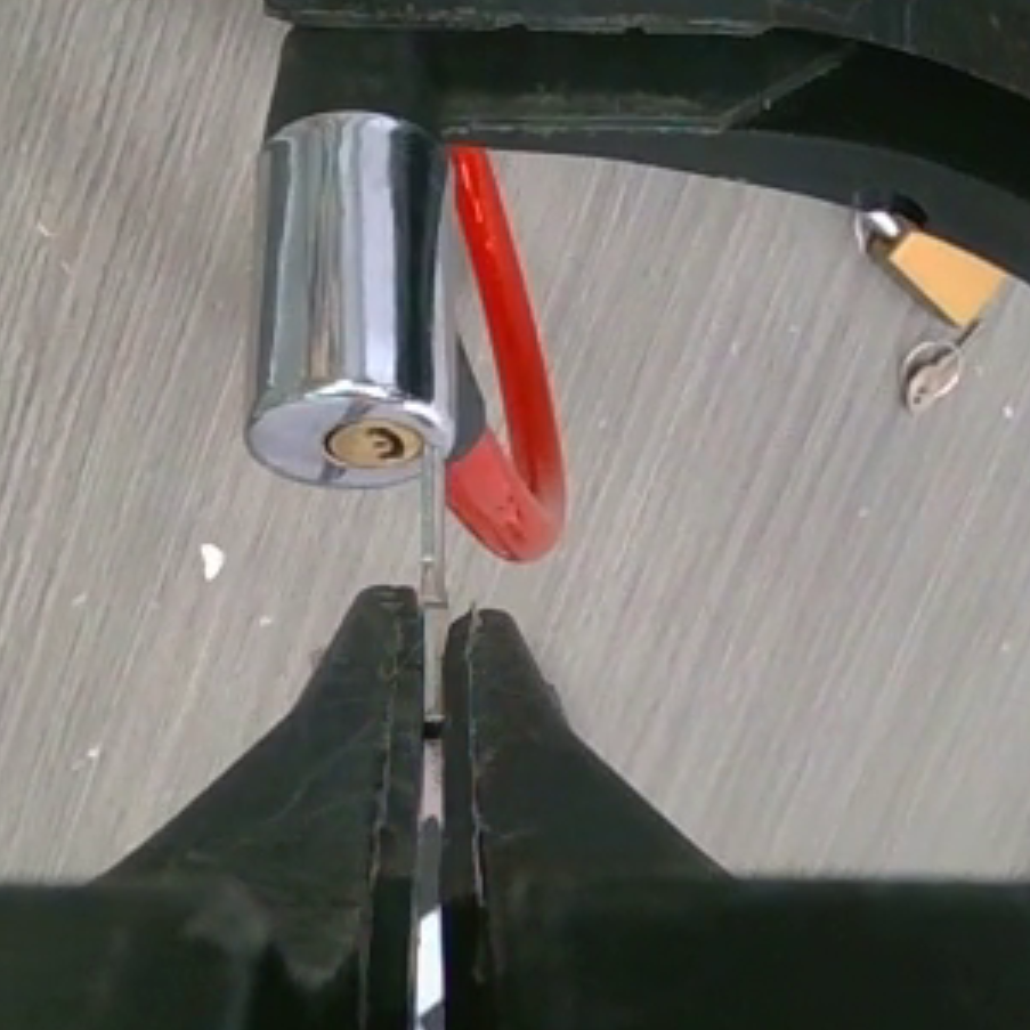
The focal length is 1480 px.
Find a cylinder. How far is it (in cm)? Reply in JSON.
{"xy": [354, 408], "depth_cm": 16.7}
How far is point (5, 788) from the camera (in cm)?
40.4
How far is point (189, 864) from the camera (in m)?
0.081
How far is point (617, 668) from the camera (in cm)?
50.8
